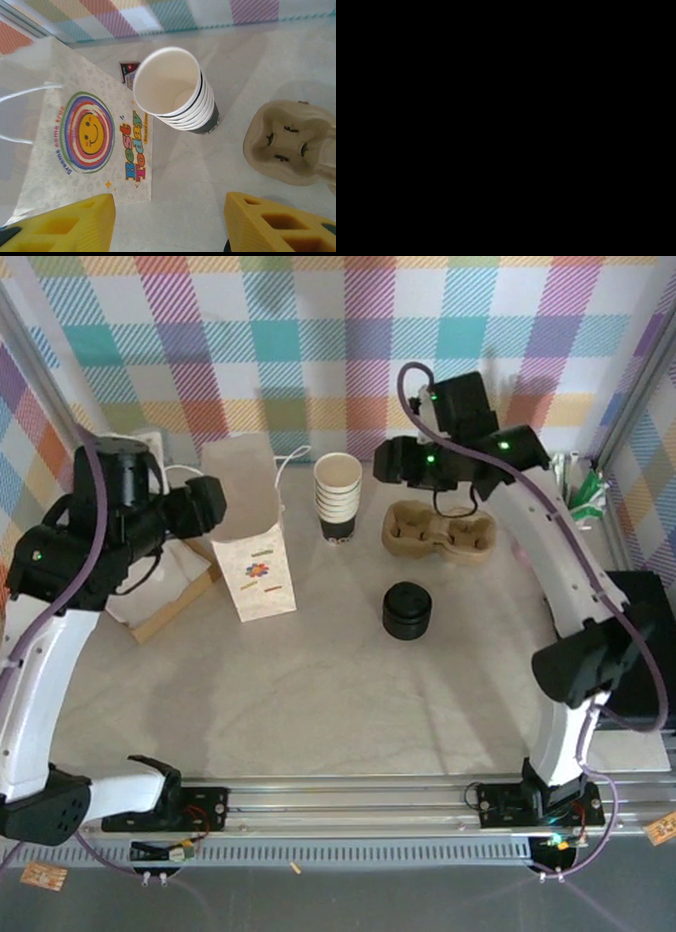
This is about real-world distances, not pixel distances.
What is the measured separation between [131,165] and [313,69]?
0.37 metres

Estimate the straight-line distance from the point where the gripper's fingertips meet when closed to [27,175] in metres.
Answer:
0.19

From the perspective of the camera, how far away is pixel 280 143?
1.046 ft

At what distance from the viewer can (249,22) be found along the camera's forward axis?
17.53 inches

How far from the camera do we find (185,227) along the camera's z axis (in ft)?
1.28

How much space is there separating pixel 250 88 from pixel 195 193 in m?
0.23

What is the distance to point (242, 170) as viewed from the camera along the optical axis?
1.215 feet

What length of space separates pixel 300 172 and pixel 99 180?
0.28m

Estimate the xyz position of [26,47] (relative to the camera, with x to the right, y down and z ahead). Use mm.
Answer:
(-194, -111, 284)

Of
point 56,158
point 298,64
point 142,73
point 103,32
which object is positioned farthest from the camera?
point 103,32

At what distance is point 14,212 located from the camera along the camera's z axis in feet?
0.67

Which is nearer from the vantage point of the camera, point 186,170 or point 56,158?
point 56,158

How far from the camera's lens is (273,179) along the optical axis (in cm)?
34.7

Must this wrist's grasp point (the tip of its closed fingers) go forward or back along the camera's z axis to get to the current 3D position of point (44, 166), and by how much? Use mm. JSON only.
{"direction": "forward", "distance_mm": 131}

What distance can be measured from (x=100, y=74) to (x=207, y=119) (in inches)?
7.14

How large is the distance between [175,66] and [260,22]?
285mm

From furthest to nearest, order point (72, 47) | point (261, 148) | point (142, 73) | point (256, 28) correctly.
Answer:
1. point (72, 47)
2. point (256, 28)
3. point (261, 148)
4. point (142, 73)

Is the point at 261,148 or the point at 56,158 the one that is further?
the point at 261,148

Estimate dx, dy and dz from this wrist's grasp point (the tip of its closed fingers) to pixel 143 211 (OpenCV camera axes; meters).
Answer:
(-0.048, 0.144, 0.342)

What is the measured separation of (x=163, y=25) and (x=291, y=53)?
30.6cm

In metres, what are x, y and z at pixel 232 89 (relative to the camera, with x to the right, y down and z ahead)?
(0.134, -0.075, 0.414)

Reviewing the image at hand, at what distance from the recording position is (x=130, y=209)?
450 millimetres

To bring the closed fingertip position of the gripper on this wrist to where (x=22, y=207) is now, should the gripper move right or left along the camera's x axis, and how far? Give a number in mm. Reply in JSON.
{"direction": "left", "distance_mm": 147}

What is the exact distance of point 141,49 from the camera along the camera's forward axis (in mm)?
547

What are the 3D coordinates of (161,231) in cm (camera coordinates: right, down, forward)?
(-0.9, 20.9, 40.9)

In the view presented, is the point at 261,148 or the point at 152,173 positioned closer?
the point at 261,148

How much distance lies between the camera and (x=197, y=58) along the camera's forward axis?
466mm
